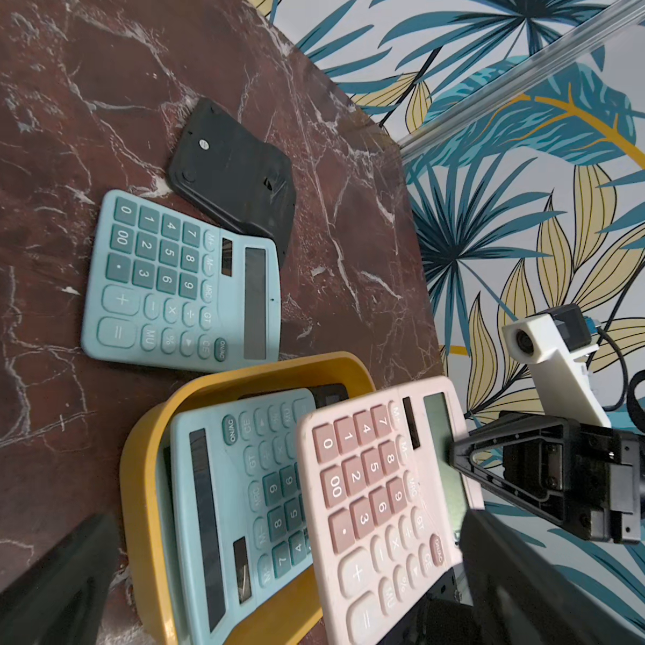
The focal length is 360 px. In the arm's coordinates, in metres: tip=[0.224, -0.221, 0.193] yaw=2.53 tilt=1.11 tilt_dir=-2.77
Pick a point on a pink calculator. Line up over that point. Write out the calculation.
Pink calculator: pixel (372, 442)
Spot straight below the gripper: (52, 498)
Gap right in the image ~ 0.126 m
Gap up in the image ~ 0.027 m
Image right, in the arm's axes = (cos(yaw), sin(yaw)) = (cos(2.53), sin(2.53)) = (-0.819, 0.574)
Image up, in the arm's axes = (-sin(yaw), cos(yaw)) = (-0.574, -0.819)
Move = gap right * image right + gap up * image up = 0.126 * (-0.819, 0.574) + 0.027 * (-0.574, -0.819) = (-0.119, 0.050) m
Target = tip + move = (0.224, -0.221) + (-0.119, 0.050) = (0.105, -0.171) m
Distance to move = sqrt((-0.119)**2 + 0.050**2) = 0.129 m
Lined up to begin with (within 0.02 m)? 0.129 >= 0.02, so no
